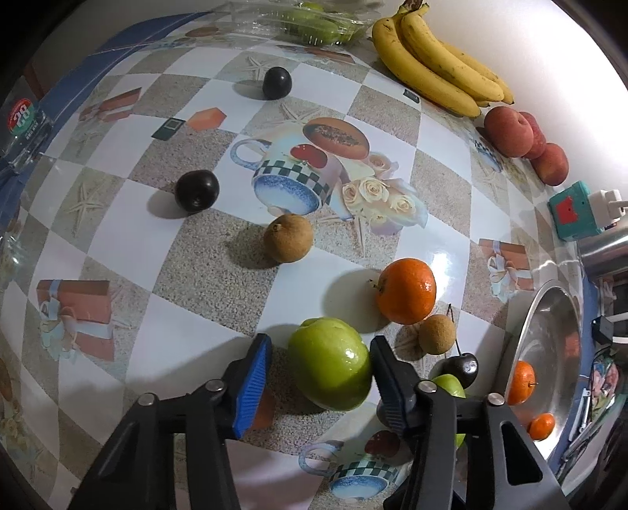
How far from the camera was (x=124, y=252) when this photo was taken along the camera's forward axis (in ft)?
0.38

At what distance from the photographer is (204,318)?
4.74 inches

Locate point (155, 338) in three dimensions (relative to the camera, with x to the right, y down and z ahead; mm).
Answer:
(-93, 35, 111)

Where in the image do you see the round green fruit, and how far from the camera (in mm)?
[331, 363], 98 mm

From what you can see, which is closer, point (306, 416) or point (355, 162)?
point (306, 416)

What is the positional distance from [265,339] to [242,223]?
0.07 metres

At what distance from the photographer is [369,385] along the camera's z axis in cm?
10.4

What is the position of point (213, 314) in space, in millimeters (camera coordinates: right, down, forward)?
(-57, 21, 122)

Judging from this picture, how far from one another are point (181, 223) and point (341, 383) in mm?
126

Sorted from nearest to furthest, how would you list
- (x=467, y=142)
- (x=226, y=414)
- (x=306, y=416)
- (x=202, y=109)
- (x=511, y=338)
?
1. (x=226, y=414)
2. (x=306, y=416)
3. (x=202, y=109)
4. (x=511, y=338)
5. (x=467, y=142)

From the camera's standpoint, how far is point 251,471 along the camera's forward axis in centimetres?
10.5

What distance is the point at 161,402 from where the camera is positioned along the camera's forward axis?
65 mm

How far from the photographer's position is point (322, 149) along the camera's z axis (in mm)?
158

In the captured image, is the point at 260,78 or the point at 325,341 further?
the point at 260,78

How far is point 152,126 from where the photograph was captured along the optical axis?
0.436ft

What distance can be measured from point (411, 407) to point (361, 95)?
0.24m

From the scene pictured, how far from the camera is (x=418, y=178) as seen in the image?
172mm

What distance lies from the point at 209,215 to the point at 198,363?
0.282ft
